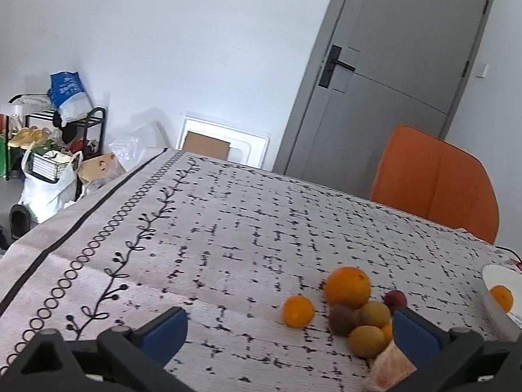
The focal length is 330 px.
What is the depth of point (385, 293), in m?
0.333
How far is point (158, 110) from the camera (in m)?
1.601
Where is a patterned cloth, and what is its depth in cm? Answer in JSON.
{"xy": [222, 240], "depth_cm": 31.9}
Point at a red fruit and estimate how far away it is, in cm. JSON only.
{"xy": [395, 299], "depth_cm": 29.9}
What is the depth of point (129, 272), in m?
0.236
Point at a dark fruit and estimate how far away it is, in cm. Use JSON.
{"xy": [343, 319], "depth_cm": 25.4}
